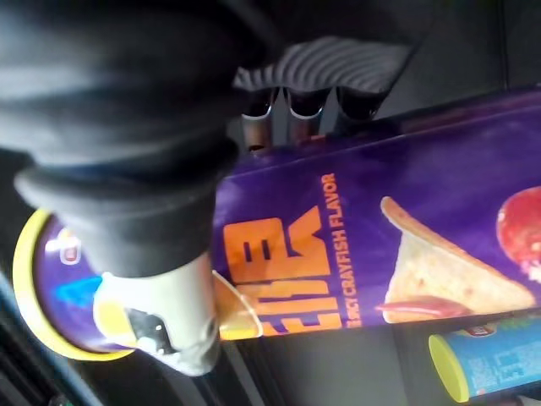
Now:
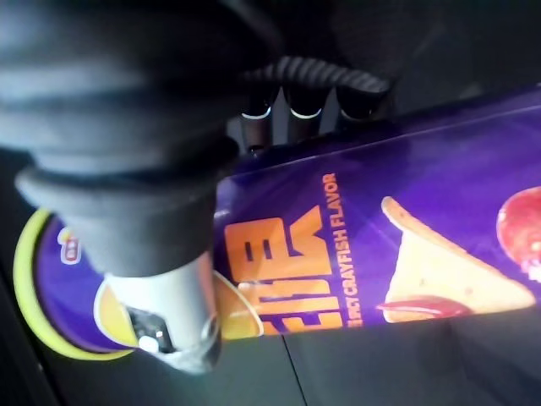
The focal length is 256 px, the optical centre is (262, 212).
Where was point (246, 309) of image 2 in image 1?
moved
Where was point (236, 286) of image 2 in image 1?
moved
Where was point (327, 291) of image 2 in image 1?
moved
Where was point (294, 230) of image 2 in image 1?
moved
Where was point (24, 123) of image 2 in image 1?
on the gripper
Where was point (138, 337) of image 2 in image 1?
on the gripper
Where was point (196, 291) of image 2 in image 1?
on the gripper
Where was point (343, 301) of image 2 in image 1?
moved
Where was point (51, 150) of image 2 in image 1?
on the gripper
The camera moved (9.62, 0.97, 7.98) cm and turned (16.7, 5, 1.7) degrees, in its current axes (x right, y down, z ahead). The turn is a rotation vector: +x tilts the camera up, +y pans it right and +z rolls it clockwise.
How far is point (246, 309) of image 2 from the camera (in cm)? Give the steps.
In image 1: it moved, so can't triangulate
Estimated depth: about 9.1 cm
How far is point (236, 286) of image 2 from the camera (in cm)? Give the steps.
In image 1: it moved, so can't triangulate
Estimated depth: about 8.9 cm
